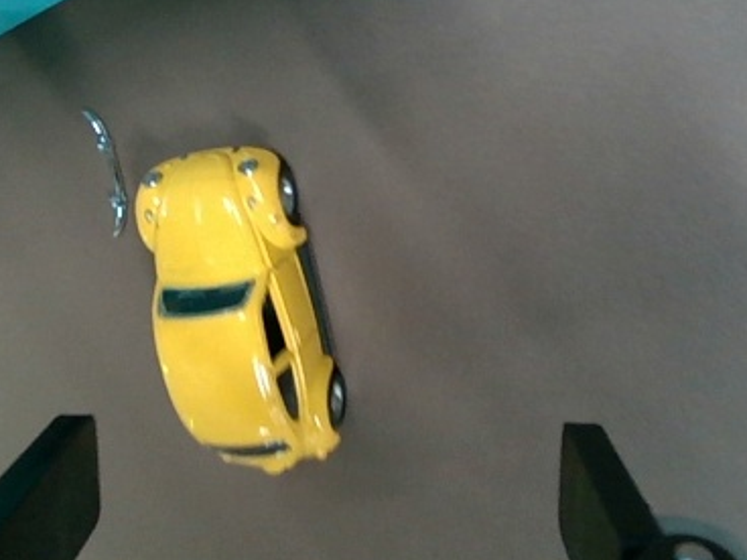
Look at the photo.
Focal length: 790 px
For the yellow beetle car, what's the left/right correction for the gripper? Use a full sentence.
Compared with the fingertips, the yellow beetle car sits off to the side by 3 centimetres to the left.
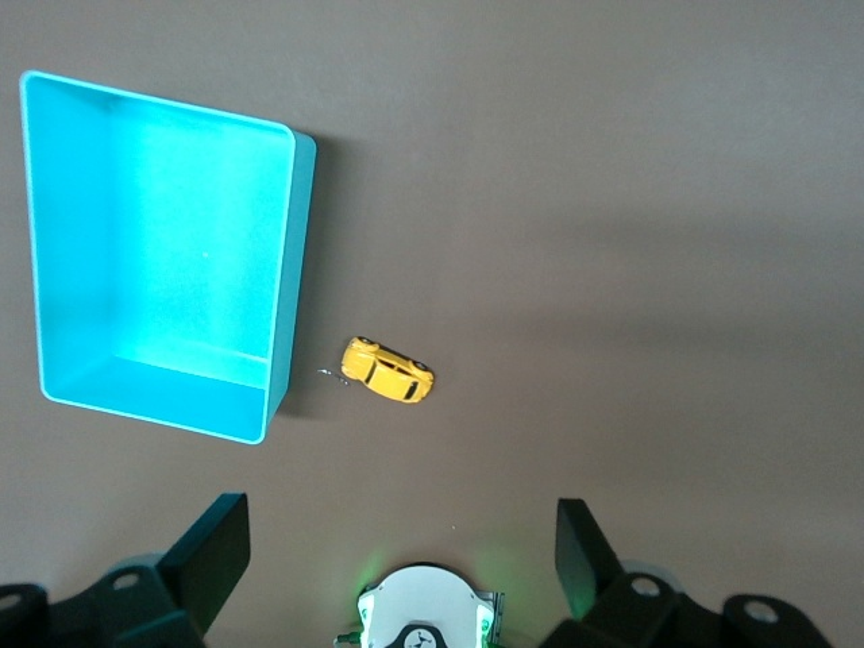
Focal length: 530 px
For the yellow beetle car, what's the left/right correction for the gripper? Use a full sentence.
Compared with the fingertips, the yellow beetle car sits off to the side by 4 centimetres to the left.
